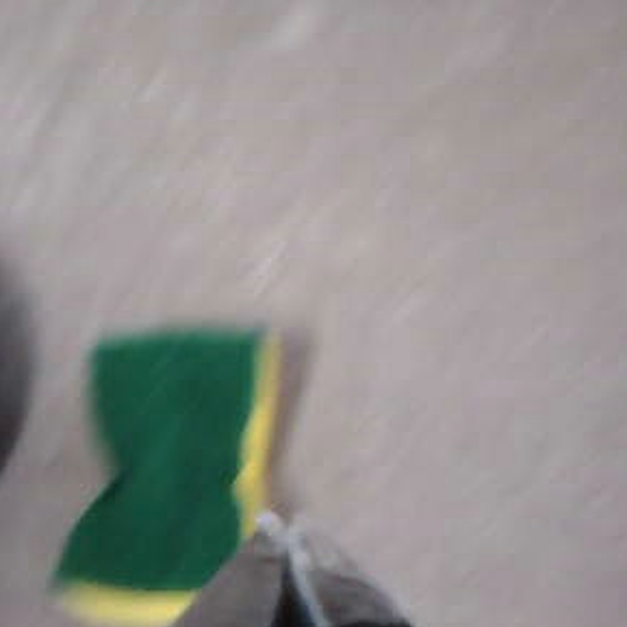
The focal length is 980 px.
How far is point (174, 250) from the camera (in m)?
0.413
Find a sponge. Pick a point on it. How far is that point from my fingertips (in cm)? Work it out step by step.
Where the fingertips would meet: pixel (287, 548), depth: about 13.4 cm
Sponge: pixel (181, 395), depth: about 34.0 cm
Forward = object depth - fingertip depth = 34.0 - 13.4 = 20.6 cm
Right of the fingertips: about -3.7 cm
Down from the fingertips: about -1.3 cm
Total distance = sqrt(forward^2 + right^2 + down^2) = sqrt(20.6^2 + (-3.7)^2 + (-1.3)^2) = 21.0 cm
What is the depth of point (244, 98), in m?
0.441
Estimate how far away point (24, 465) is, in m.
0.386
